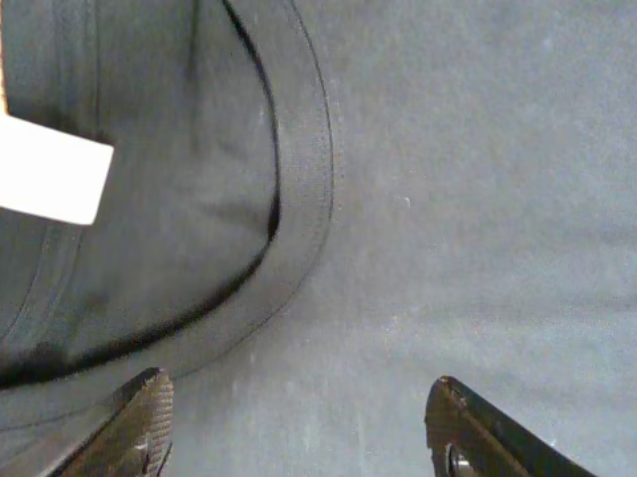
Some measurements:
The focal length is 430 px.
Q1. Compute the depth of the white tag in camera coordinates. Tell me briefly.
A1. Close to 15 cm.

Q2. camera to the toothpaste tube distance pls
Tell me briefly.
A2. I can't tell, because I don't see any toothpaste tube.

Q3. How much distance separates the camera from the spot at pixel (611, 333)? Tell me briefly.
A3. 22 cm, roughly.

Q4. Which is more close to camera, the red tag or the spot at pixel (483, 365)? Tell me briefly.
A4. I don't see any red tag in this image.

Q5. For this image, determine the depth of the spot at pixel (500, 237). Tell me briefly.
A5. Around 19 cm.

